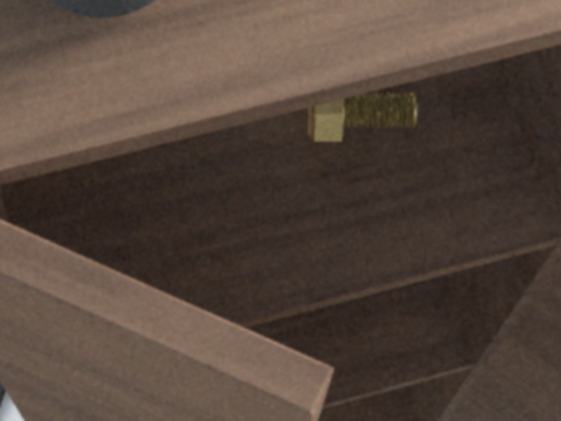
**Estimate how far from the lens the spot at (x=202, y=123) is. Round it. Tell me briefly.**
16 inches from the camera.

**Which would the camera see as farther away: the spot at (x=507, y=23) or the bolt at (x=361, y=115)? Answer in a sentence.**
It's the bolt at (x=361, y=115).

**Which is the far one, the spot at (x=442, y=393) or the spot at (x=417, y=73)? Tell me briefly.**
Farther: the spot at (x=442, y=393)

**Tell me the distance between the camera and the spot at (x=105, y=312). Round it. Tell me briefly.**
Looks like 15 inches.

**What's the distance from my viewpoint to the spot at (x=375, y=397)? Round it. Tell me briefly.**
Roughly 41 inches.

